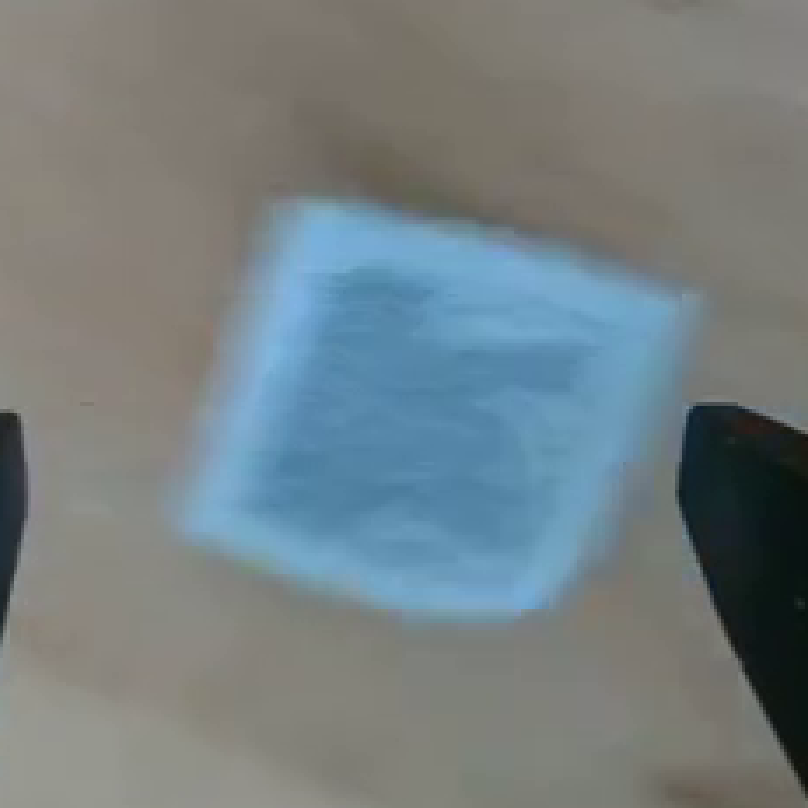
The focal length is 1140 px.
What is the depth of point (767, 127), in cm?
13.5
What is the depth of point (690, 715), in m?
0.156
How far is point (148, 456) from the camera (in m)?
0.156
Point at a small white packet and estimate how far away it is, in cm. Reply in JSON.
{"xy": [456, 358], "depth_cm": 14.6}
